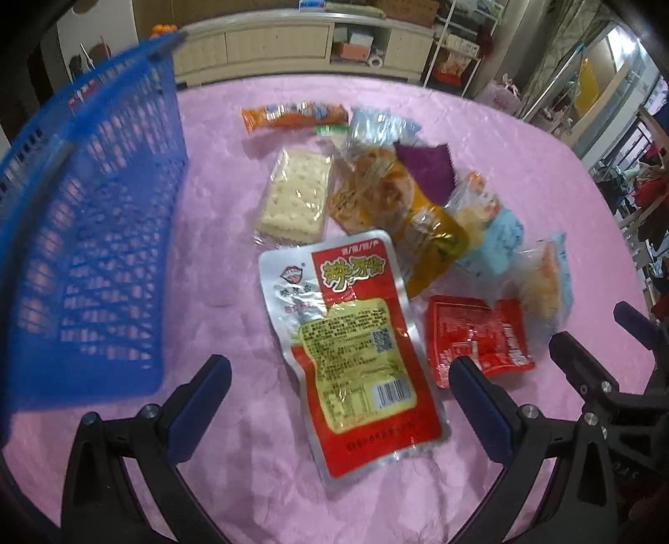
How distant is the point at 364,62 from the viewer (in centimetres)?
106.8

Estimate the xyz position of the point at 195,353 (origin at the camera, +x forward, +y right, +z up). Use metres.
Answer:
(0.133, -0.086, -0.044)

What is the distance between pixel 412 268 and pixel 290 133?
0.177m

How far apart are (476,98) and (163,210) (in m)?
1.869

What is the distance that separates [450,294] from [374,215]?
0.248ft

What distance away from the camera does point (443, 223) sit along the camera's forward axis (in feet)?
0.456

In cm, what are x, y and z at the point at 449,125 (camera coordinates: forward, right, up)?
(27.0, 14.7, 20.4)

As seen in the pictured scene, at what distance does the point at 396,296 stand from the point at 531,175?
30.1 cm

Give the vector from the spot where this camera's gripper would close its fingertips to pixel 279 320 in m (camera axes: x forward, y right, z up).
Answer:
(0.014, -0.034, 0.012)

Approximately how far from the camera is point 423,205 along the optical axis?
0.143m

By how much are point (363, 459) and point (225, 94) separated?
40.8 cm

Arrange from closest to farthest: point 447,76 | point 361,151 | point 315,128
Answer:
1. point 361,151
2. point 315,128
3. point 447,76

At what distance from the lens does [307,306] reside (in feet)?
0.485

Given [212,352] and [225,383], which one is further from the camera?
[212,352]

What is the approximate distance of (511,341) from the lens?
153mm

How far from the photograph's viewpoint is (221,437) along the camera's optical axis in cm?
11.5

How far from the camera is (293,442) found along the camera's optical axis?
0.396 feet

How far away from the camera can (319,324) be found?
0.474 ft

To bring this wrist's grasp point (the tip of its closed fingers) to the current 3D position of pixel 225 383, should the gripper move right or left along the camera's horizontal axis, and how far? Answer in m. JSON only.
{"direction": "left", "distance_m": 0.049}

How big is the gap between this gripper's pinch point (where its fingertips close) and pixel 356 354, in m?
0.016

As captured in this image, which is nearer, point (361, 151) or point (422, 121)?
point (361, 151)

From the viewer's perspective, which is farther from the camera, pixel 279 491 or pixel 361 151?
pixel 361 151

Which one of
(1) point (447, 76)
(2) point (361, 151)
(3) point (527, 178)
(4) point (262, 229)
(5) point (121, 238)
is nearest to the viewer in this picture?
(5) point (121, 238)

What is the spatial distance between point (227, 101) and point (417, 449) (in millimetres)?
396

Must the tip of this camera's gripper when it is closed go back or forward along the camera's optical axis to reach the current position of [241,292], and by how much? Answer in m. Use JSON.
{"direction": "forward", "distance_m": 0.021}

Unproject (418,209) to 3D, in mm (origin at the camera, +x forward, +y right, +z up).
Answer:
(143, 47, 42)

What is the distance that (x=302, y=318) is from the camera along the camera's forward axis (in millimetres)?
145
